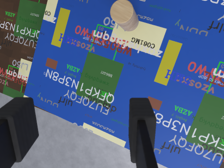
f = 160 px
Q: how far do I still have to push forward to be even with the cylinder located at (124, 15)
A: approx. 7.2 centimeters
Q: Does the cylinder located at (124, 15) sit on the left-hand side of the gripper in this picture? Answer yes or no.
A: no
